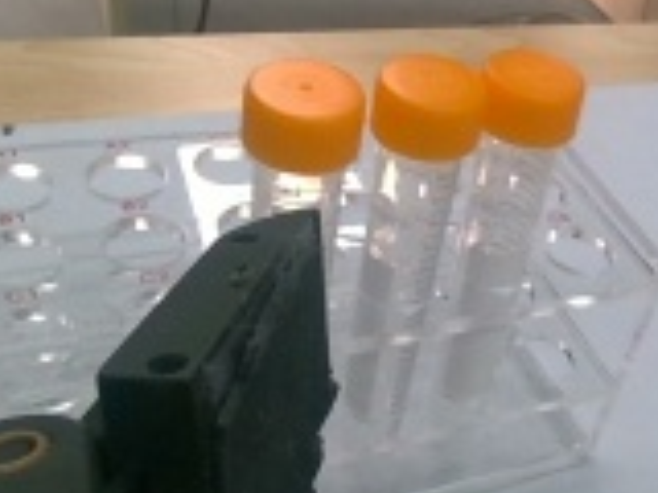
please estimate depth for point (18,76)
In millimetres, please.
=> 417 mm
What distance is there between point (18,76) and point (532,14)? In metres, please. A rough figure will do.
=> 1.84 m
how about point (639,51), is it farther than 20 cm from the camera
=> Yes
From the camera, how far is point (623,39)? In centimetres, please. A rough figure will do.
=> 51 cm
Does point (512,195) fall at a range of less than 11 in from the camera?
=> Yes
